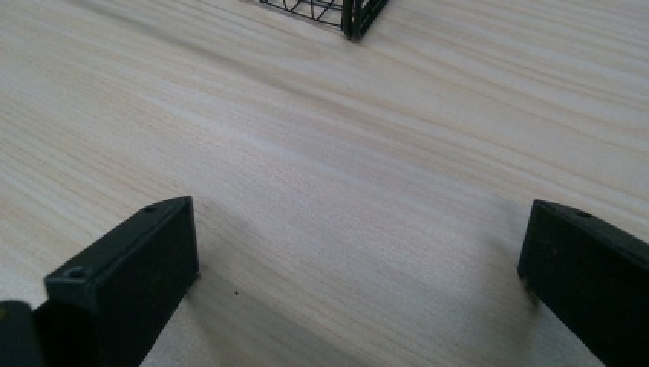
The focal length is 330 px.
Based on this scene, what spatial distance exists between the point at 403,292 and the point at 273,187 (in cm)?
5.1

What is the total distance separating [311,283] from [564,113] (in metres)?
0.11

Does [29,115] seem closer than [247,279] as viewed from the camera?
No

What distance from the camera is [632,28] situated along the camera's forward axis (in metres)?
0.14

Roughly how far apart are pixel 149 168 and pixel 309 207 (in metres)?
0.06

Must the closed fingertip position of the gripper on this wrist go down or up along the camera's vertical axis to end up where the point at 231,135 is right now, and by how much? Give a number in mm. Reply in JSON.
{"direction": "up", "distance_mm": 26}

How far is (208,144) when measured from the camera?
0.12 meters

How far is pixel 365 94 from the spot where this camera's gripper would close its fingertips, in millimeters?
45

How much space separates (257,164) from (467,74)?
0.288 feet

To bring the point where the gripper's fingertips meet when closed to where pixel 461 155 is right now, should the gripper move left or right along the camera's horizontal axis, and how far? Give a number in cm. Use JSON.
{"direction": "right", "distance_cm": 3.8}

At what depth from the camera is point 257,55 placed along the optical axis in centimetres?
13.5

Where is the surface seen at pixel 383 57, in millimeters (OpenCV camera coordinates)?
(24, -51, 133)

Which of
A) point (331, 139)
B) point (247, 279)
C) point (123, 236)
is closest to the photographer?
point (123, 236)

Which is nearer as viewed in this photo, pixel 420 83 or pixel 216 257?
pixel 216 257

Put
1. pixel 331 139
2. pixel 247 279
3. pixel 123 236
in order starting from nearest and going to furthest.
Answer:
1. pixel 123 236
2. pixel 247 279
3. pixel 331 139

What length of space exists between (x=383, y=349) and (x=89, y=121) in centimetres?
12.7

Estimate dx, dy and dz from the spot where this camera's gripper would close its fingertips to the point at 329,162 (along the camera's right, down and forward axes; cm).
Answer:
(-0.7, -1.6, 0.0)

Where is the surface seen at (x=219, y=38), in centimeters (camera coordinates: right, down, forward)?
(-4.4, -6.1, 13.9)

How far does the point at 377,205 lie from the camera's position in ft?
0.35

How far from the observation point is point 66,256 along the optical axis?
10.0cm

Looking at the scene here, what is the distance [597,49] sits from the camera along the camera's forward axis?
0.438ft

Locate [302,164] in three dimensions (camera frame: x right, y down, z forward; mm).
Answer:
(-7, -7, 113)

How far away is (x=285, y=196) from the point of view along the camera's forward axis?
107mm

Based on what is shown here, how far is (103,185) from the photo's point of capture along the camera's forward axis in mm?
110

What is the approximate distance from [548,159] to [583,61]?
5.2 cm

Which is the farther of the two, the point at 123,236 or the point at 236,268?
the point at 236,268

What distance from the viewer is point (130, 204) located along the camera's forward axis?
0.351ft
